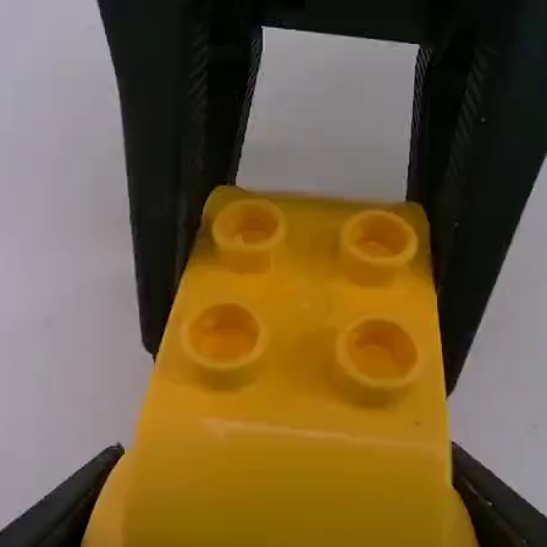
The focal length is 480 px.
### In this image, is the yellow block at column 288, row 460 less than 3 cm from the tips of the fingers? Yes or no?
no

